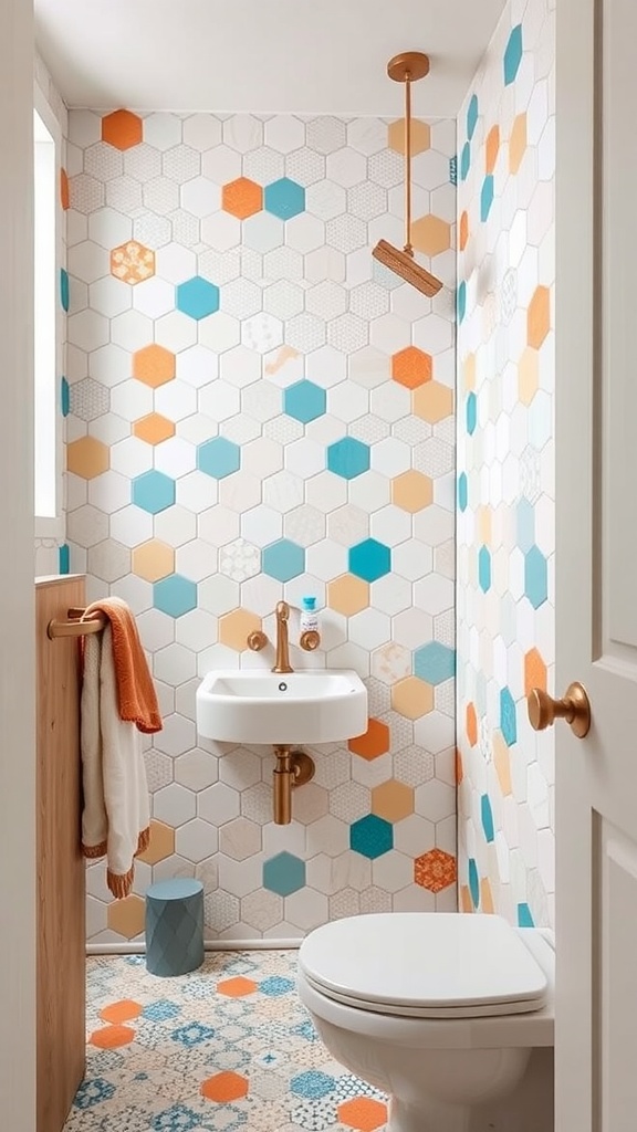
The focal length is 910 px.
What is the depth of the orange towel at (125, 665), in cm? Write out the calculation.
Opposite edges: (103, 598), (152, 734)
Actual size: about 29.4 cm
Size in pixels = sqrt((152 - 103)^2 + (734 - 598)^2) = 145 px
Depth = focal length * actual size / size in pixels = 910 * 29.4 / 145 = 184.5 cm
